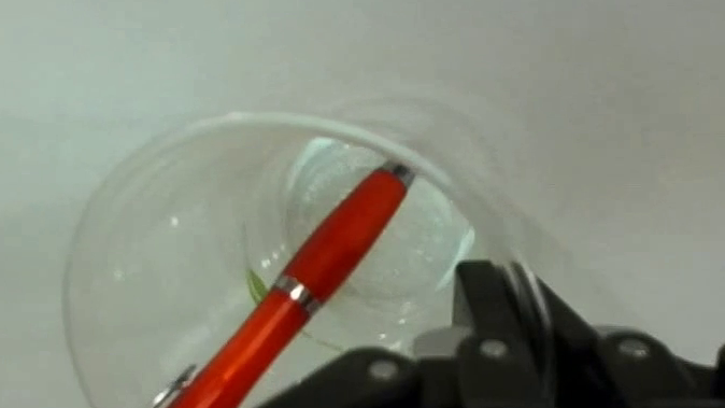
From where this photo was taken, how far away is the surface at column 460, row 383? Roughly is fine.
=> ~12 centimetres.
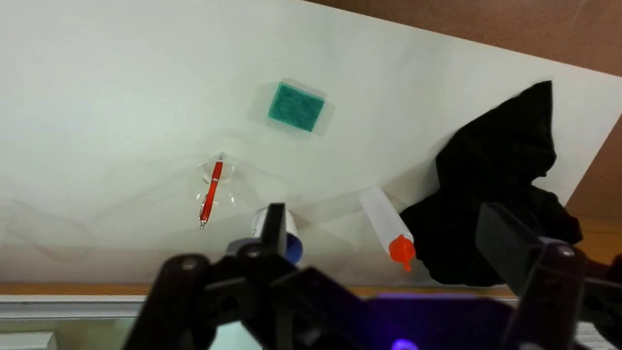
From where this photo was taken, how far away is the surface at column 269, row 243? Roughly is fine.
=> ~12 centimetres.
